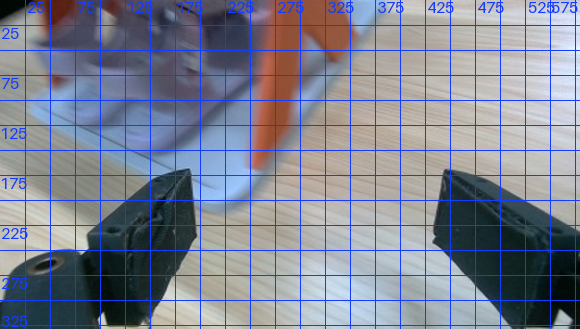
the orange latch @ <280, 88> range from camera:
160 mm
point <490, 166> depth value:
158 mm
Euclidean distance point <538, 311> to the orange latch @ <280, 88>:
134 mm
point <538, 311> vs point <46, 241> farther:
Point <46, 241>
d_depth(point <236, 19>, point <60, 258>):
150 mm
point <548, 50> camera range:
205 mm
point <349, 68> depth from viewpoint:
231 mm
